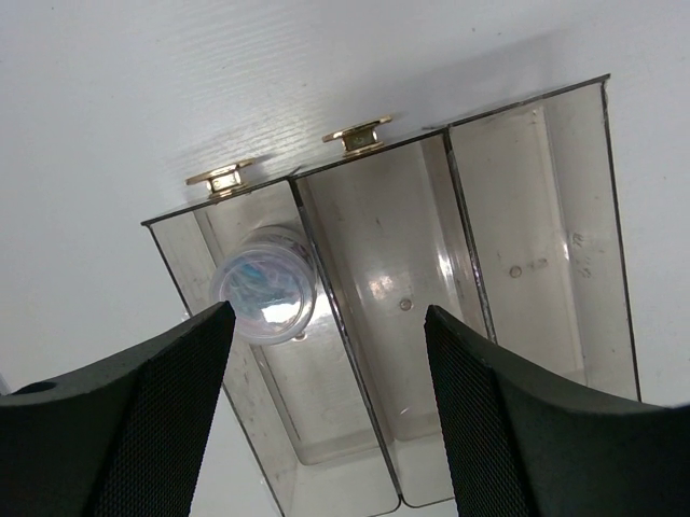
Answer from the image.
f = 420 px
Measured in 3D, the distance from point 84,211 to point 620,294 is 13.0 in.
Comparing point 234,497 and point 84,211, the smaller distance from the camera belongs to point 84,211.
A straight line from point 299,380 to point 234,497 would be 4.9 in long.
